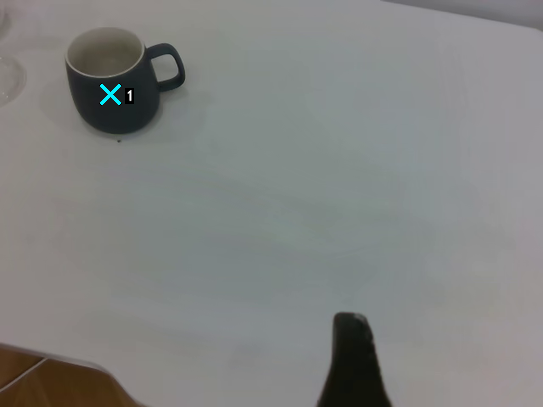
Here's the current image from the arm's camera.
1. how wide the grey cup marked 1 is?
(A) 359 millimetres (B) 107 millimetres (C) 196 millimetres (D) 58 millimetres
B
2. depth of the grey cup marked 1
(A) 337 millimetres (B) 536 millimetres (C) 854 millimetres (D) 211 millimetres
B
